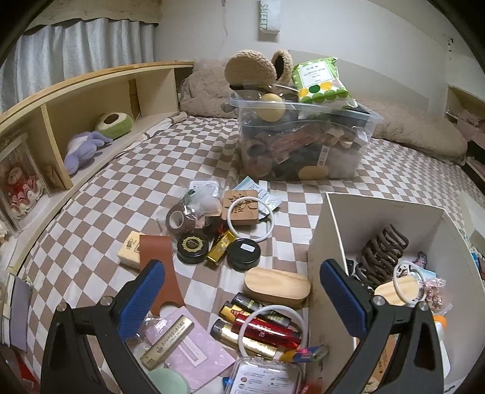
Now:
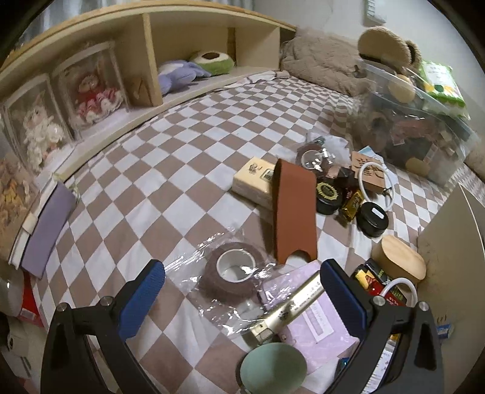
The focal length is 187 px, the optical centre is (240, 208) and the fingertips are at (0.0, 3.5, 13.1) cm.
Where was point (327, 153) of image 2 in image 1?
[187, 210]
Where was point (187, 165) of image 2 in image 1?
[93, 247]
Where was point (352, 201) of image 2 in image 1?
[219, 245]
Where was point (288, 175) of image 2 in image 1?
[145, 247]
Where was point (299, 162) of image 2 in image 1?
[167, 224]
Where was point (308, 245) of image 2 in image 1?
[173, 296]
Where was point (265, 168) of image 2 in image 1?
[138, 241]
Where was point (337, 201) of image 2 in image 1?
[202, 250]
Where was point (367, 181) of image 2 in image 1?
[236, 219]
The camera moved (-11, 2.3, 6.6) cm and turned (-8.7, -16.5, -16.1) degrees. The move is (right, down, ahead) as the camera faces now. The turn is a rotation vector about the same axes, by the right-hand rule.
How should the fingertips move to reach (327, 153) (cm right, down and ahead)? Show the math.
Same point in image 1: (187, 210)
Lens distortion: too large to triangulate
Depth ≈ 22.6 cm
Right of the camera ≈ 11.7 cm
Down from the camera ≈ -7.4 cm
From the fingertips = (right, down, depth) - fingertips = (11.7, -7.4, 22.6) - (0.0, 3.5, 13.1) = (11.7, -10.9, 9.5) cm
Is that point where the fingertips would close? no
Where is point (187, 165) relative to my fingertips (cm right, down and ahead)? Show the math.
Same point in image 1: (93, 247)
Lens distortion: too large to triangulate
Depth ≈ 25.3 cm
Right of the camera ≈ -7.5 cm
Down from the camera ≈ -6.1 cm
From the fingertips = (right, down, depth) - fingertips = (-7.5, -6.1, 25.3) - (0.0, 3.5, 13.1) = (-7.5, -9.6, 12.2) cm
Is that point where the fingertips would close? no
